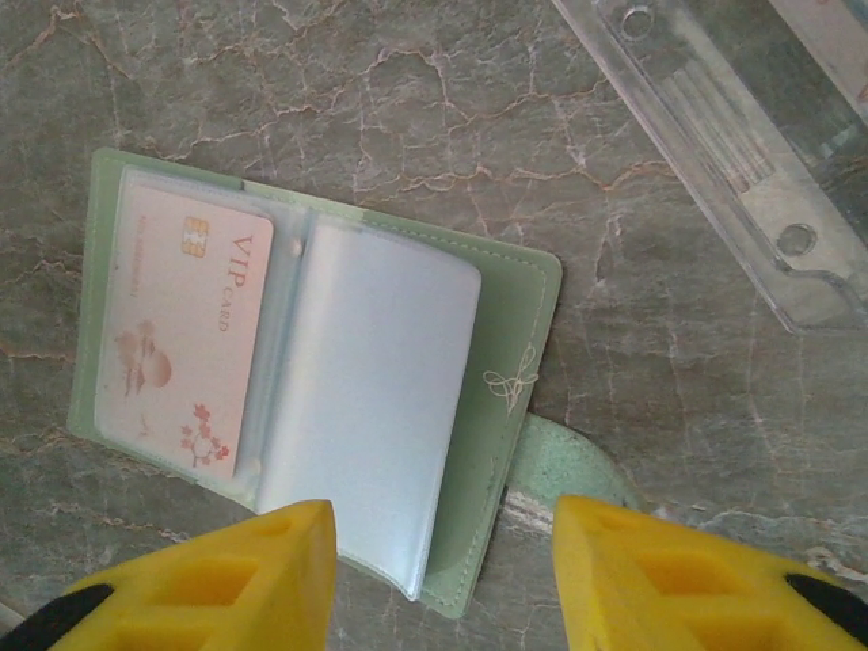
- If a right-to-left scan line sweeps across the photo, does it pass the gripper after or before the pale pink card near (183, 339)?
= before
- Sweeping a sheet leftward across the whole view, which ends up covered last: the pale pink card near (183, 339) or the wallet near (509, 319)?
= the pale pink card
